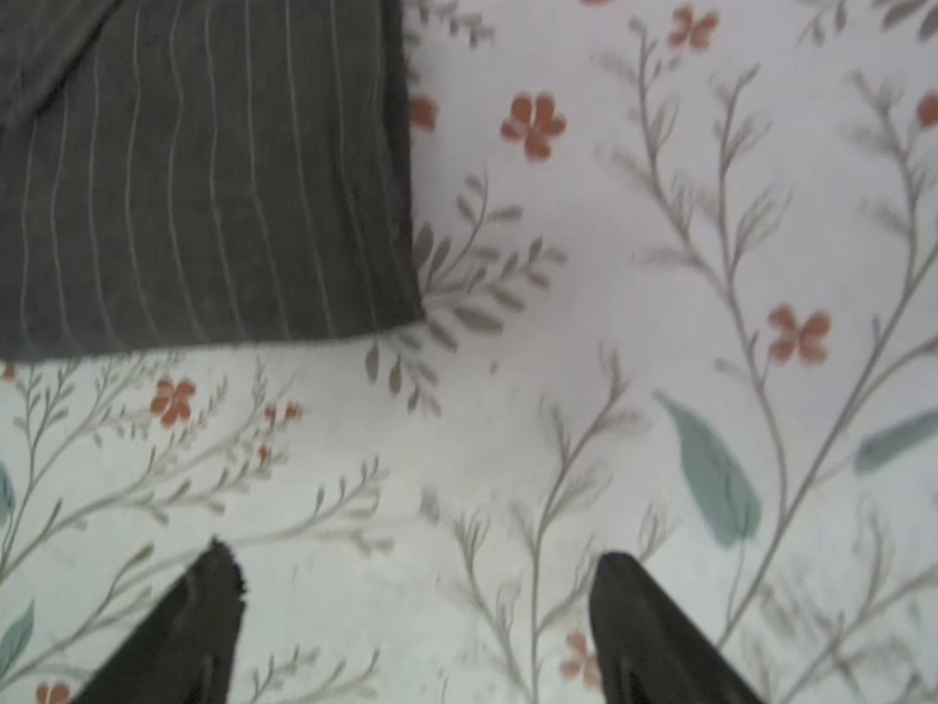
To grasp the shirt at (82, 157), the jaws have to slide left.
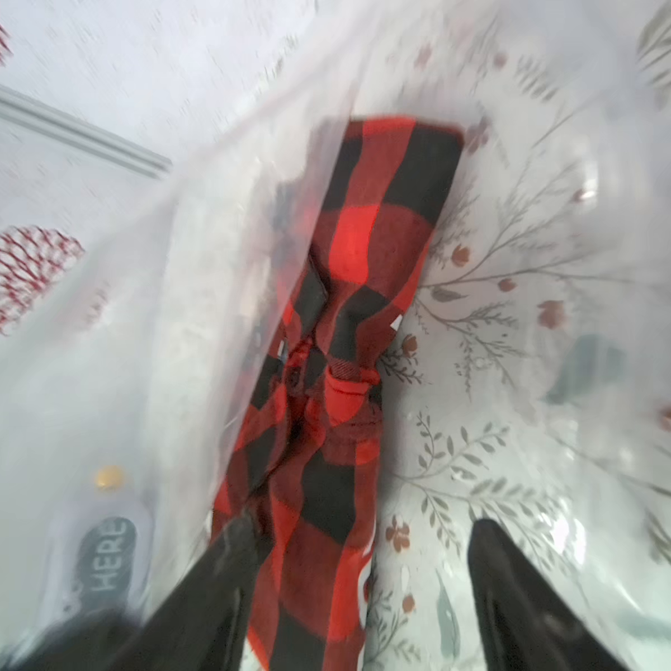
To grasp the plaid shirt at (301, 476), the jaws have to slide left.
